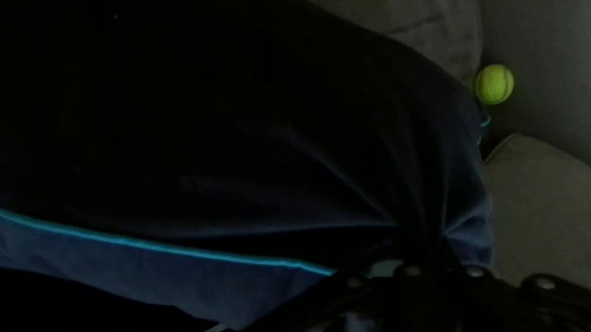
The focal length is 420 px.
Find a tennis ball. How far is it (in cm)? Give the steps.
Position in the image: (494, 78)
Endpoints: (494, 64), (494, 104)
Size in the image = 104 - 64 = 40 px
Real size ~ 6.2 cm
Distance from the camera = focal length * real size / size in the image = 420 * 6.2 / 40 = 65.1 cm
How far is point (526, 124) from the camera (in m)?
0.71
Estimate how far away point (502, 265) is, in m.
0.53
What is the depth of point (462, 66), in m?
0.69
